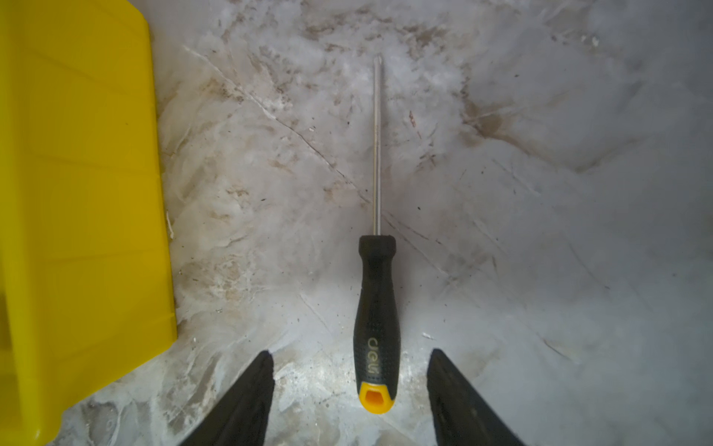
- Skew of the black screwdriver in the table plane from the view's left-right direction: 89 degrees
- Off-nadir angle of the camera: 9 degrees
